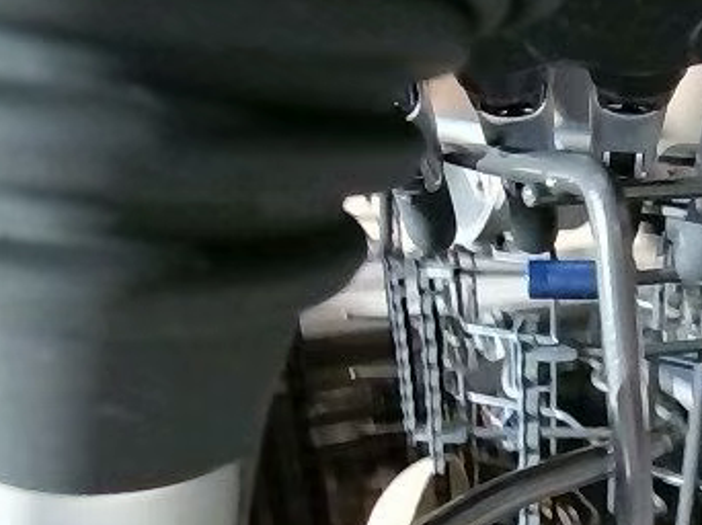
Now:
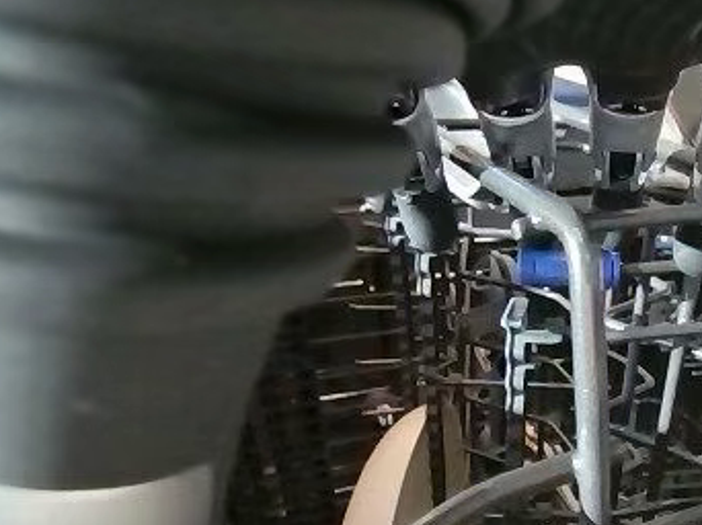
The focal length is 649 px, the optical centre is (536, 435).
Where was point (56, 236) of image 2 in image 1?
on the gripper
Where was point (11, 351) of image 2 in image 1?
on the gripper
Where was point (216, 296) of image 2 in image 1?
on the gripper
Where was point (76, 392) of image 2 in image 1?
on the gripper
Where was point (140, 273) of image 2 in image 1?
on the gripper
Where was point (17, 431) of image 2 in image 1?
on the gripper
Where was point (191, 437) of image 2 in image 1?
on the gripper
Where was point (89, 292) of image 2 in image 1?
on the gripper
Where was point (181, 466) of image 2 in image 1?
on the gripper
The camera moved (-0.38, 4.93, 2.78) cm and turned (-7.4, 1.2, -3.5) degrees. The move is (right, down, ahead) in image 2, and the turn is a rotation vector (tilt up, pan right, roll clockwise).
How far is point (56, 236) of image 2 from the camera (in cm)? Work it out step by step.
Same point in image 1: it moves with the camera, so can't triangulate
Depth by eye ≈ 4.3 cm
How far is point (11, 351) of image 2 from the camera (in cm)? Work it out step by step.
Same point in image 1: it moves with the camera, so can't triangulate
Depth by eye ≈ 4.5 cm
